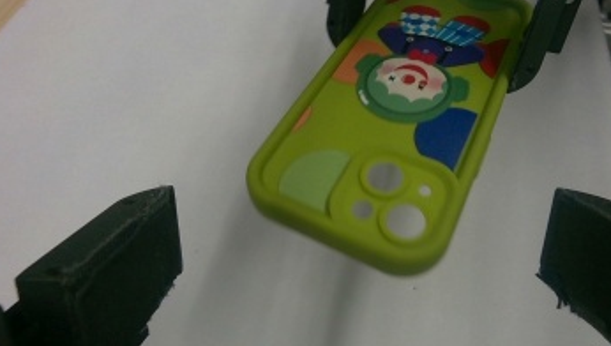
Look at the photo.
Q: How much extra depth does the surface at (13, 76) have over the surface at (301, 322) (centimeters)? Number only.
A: 11.2
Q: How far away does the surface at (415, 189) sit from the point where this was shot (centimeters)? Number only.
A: 12.6
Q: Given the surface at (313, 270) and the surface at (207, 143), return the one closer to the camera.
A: surface at (313, 270)
